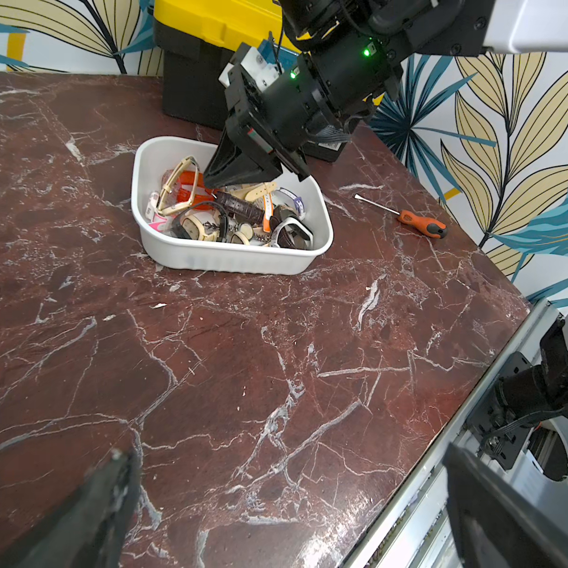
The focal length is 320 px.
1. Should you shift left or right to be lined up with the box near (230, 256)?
Left.
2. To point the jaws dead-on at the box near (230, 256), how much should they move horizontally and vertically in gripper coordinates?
Left 0.070m / down 0.055m.
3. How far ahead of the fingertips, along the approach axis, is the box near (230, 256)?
0.285m.
